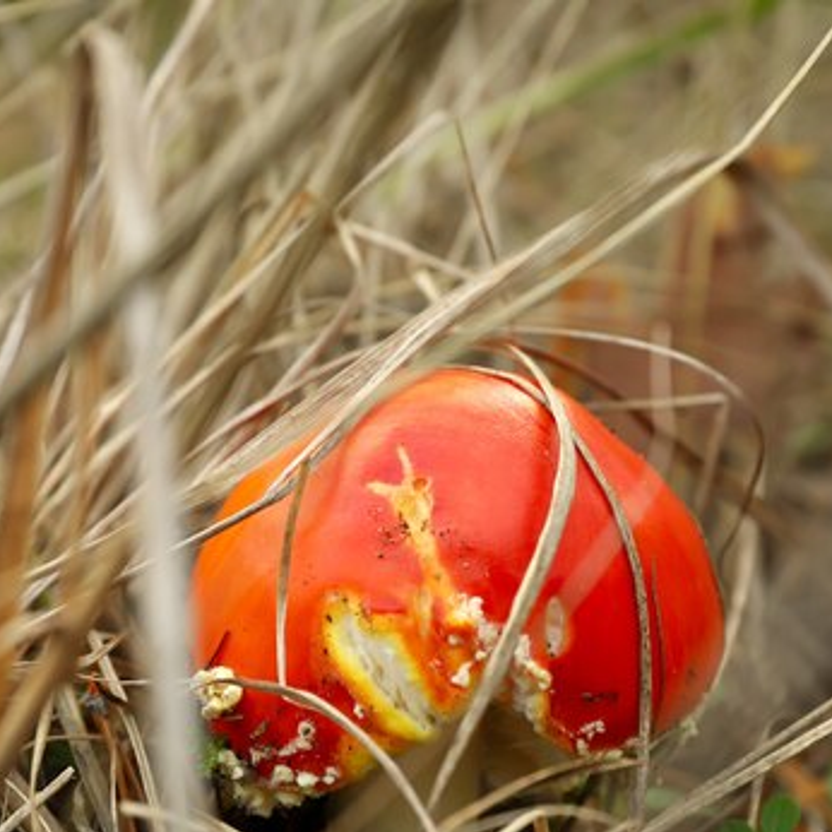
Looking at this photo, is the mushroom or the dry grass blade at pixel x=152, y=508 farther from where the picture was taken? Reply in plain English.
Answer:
The farther one is the mushroom.
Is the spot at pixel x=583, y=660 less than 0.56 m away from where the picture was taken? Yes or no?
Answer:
Yes.
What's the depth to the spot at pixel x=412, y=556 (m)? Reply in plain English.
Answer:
Roughly 0.299 m.
